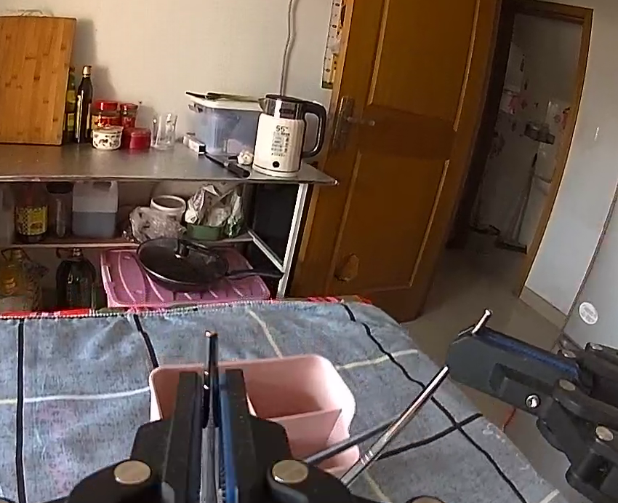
1. Give the depth of the kettle @ (287, 132) relative to the camera. (in m) A rough figure will do.
1.3m
2. For this photo, is the wooden door @ (403, 95) or pixel (515, 60) closer to the camera?
The wooden door @ (403, 95)
3. I need to know: is the pink divided utensil box @ (287, 394) over 0.2m from the camera? Return a boolean.
True
